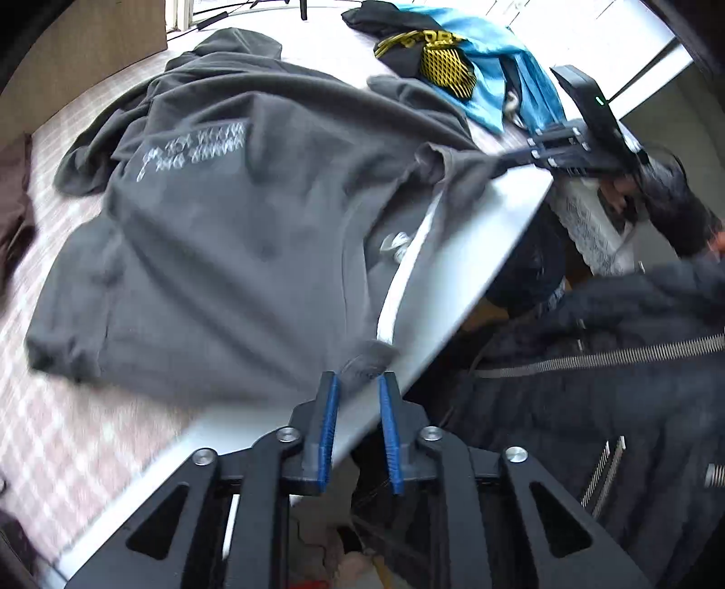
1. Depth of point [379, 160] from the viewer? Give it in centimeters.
22.3
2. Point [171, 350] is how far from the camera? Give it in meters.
0.140
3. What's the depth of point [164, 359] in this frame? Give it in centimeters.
13.7
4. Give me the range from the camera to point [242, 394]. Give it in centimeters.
15.5
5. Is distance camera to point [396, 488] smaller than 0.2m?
yes
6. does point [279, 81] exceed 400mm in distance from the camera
no
